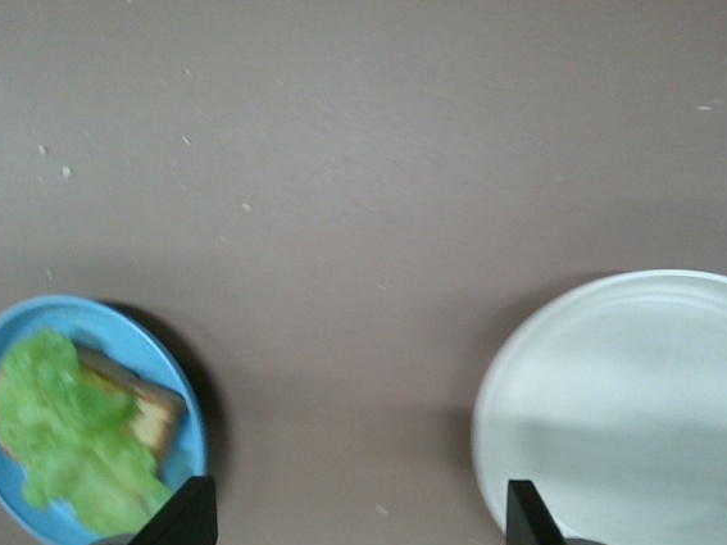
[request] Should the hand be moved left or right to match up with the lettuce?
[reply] left
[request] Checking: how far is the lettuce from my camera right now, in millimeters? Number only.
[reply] 336
